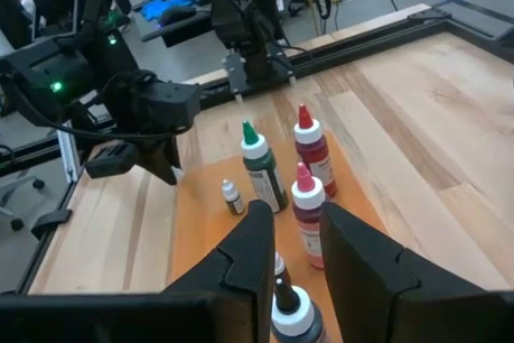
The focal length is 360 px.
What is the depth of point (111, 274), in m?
0.43
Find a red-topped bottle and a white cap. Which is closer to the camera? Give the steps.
Red-topped bottle: at (311, 145), depth: about 38.4 cm
White cap: at (309, 200), depth: about 30.4 cm
Compare the depths: 30.4 < 38.4
Closer: white cap
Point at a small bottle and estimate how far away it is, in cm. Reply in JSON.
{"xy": [259, 160], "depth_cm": 39.0}
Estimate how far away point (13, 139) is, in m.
3.21
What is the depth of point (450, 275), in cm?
6.4
